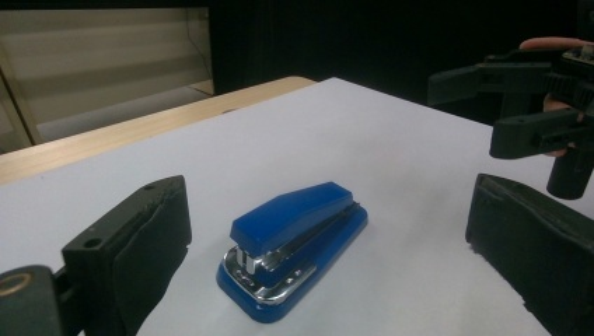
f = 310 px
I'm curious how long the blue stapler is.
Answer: 11.3 centimeters.
